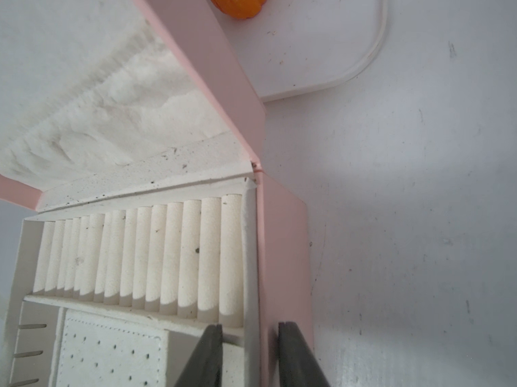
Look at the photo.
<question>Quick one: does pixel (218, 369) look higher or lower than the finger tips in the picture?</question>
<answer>lower</answer>
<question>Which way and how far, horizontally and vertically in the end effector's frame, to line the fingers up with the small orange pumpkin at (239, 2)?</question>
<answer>left: 0.2cm / up: 14.3cm</answer>
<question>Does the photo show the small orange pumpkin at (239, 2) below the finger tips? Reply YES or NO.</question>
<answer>NO</answer>
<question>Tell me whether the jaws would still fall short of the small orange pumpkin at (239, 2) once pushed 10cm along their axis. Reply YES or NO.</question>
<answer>YES</answer>
